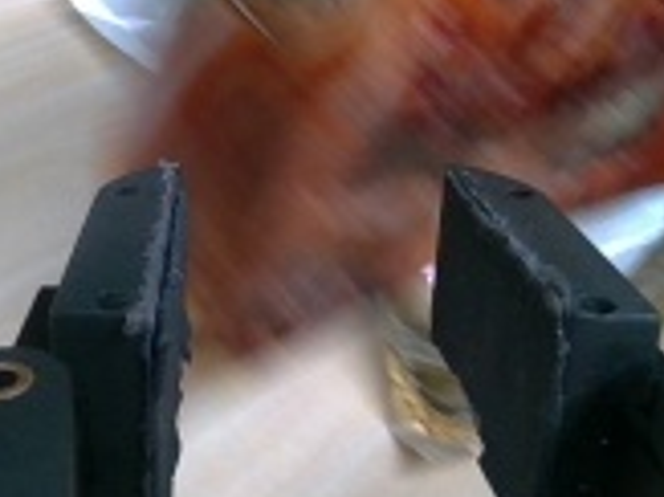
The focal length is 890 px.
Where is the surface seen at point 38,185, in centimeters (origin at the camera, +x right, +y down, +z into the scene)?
(-8.1, -1.7, 23.7)

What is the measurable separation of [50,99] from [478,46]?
162 millimetres

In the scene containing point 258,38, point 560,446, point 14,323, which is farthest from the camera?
point 14,323

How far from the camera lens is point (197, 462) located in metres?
0.20

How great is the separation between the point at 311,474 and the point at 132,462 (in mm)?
137

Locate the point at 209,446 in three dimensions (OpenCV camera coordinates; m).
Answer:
(-0.028, 0.045, 0.203)

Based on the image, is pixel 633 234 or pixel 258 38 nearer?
pixel 258 38

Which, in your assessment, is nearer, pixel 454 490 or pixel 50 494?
pixel 50 494

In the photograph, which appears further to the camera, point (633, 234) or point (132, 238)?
point (633, 234)

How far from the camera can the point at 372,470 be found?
8.39 inches

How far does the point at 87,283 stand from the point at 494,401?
41 mm

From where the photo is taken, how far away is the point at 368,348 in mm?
236

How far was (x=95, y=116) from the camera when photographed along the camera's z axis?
261mm

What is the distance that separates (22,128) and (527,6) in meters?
0.16

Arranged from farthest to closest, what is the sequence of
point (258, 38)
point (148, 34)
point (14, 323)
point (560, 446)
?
point (148, 34)
point (14, 323)
point (258, 38)
point (560, 446)

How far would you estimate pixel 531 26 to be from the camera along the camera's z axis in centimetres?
14.5

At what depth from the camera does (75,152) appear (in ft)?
0.82

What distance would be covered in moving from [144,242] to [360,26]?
0.195 ft

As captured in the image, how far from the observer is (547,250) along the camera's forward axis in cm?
8.5

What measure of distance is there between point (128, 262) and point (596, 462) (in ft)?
0.14

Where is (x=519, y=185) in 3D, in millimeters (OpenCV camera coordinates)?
(20, -7, 98)

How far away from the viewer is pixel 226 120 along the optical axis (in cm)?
13.5

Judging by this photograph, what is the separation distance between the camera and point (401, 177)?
0.14m
